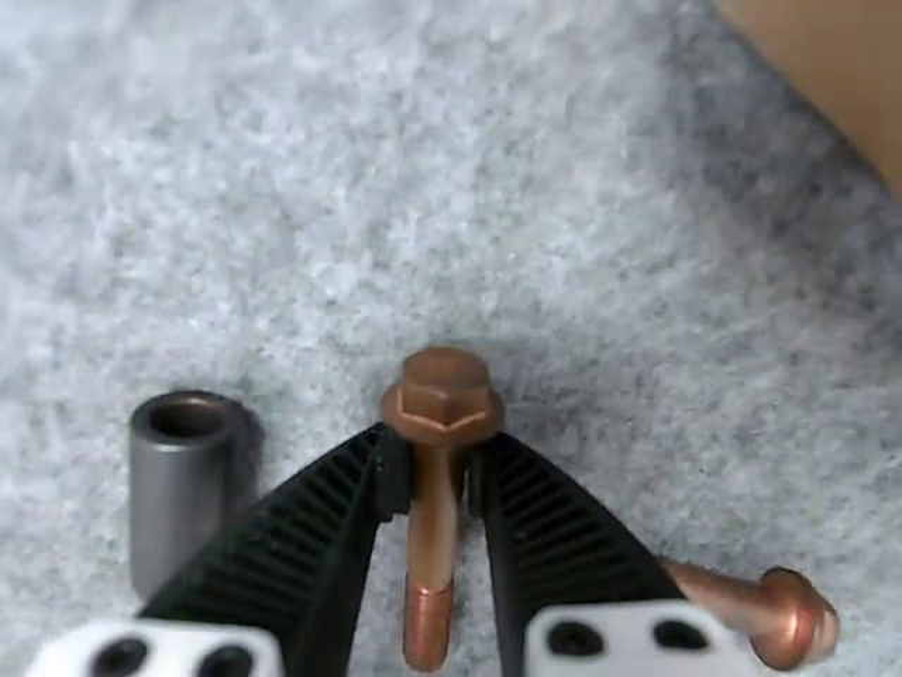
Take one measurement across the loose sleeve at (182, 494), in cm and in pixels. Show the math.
Physical span ~ 2.4 cm
Edges: (130, 494), (252, 494)
Apparent span = 252 - 130 = 122 px
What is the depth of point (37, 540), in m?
0.134
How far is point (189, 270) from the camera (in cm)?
11.4
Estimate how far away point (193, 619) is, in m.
0.082
